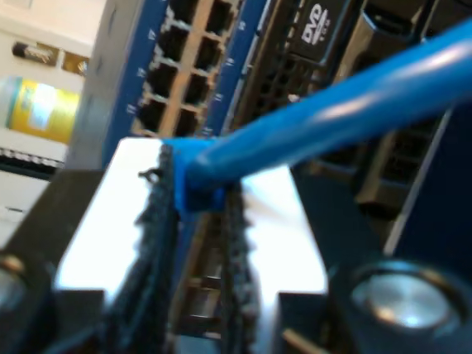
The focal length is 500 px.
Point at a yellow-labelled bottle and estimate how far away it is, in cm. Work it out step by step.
Position in the image: (28, 106)
Endpoints: (2, 125), (15, 77)
Span in pixels = √((15 − 2)² + (125 − 77)²) = 50 px
Actual span ≈ 6.6 cm
Depth = focal length × actual span / span in pixels = 500 × 6.6 / 50 = 66.0 cm
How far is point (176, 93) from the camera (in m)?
0.194
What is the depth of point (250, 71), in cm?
19.2
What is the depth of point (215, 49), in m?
0.192
